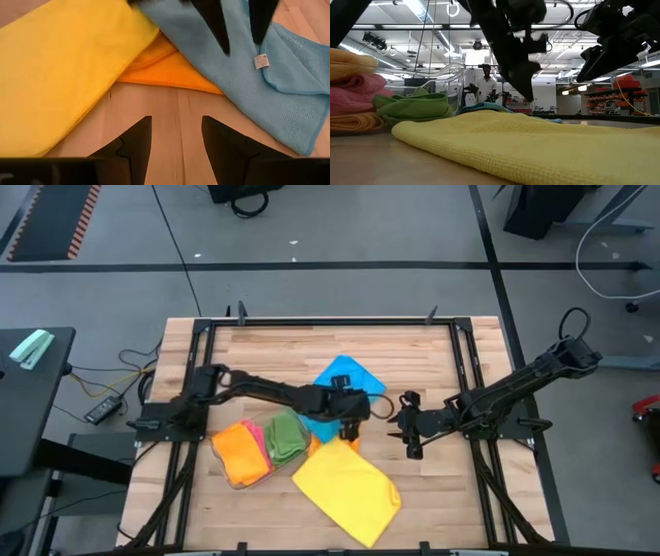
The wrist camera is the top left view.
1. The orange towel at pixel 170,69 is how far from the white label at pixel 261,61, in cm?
Around 13.1 cm, point to point.
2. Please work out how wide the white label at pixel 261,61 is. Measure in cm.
It's about 2.0 cm across.
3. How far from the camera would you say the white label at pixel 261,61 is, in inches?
The white label at pixel 261,61 sits about 9.4 in away.
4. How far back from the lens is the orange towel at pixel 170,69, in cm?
That's 23.3 cm.
